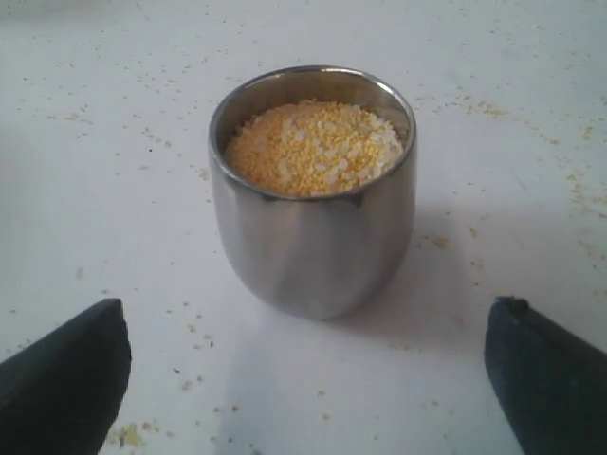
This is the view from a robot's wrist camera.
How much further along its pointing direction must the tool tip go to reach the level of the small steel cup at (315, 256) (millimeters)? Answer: 28
